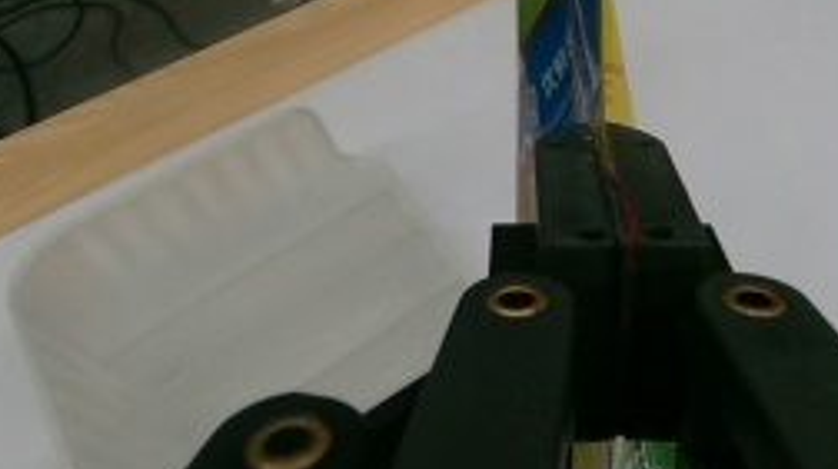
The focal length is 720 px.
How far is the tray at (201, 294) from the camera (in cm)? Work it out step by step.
Physical size ≈ 17.3 cm
Opposite edges: (47, 416), (413, 204)
Apparent size = √((413 − 47)² + (416 − 204)²) = 423 px
Depth = focal length × physical size ÷ apparent size = 720 × 17.3 ÷ 423 = 29.4 cm
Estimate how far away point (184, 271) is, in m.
0.306
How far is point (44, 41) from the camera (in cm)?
142.2
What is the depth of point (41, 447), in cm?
30.6
